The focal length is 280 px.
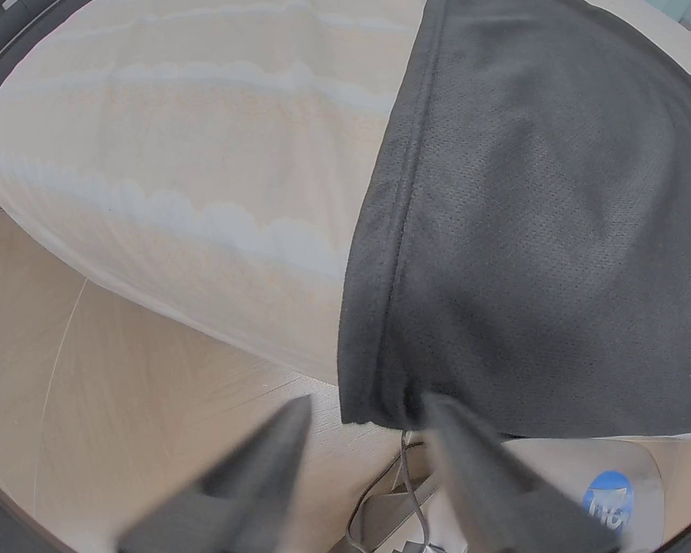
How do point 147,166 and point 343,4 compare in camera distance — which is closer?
point 147,166

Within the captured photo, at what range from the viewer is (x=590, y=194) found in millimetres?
90

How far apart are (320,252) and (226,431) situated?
510mm

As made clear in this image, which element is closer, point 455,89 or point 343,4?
point 455,89

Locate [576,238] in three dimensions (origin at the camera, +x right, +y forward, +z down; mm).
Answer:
(88, 85, -14)

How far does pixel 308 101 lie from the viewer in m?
0.109

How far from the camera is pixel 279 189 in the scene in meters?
0.099

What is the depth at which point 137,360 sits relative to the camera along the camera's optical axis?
49.7 cm

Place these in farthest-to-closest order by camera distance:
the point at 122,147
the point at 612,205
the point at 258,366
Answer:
the point at 258,366 → the point at 122,147 → the point at 612,205

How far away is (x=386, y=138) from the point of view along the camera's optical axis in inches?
4.04

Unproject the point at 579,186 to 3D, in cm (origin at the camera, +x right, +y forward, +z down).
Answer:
(9.9, 9.1, -3.7)

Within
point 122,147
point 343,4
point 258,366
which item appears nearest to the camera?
point 122,147

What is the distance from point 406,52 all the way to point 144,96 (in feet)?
0.477

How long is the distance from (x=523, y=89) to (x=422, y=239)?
0.107 metres

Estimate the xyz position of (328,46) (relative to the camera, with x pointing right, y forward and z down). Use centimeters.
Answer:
(-1.1, 12.3, -12.4)

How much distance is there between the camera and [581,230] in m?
0.086

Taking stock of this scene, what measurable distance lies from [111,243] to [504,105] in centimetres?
20.3

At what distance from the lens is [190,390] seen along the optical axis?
0.479m

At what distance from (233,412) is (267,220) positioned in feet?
1.601

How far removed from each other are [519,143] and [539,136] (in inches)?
0.58

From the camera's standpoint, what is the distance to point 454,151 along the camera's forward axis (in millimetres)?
98

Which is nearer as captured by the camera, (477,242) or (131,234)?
(477,242)

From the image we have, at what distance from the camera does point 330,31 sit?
12.8cm
